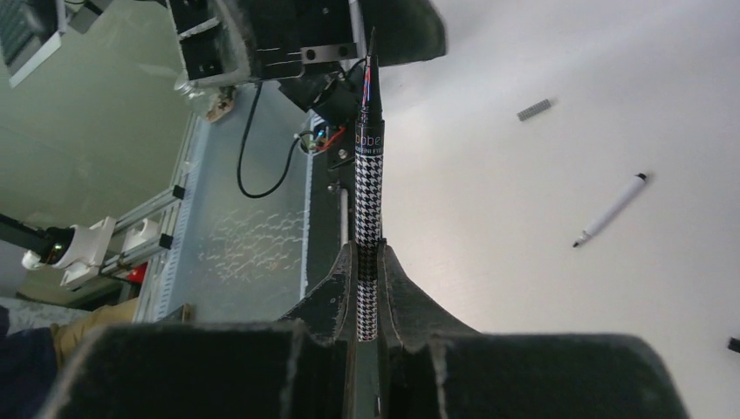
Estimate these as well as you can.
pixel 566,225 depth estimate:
14.1 inches.
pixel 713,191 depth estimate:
12.0 inches.
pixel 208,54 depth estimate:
7.3 inches.
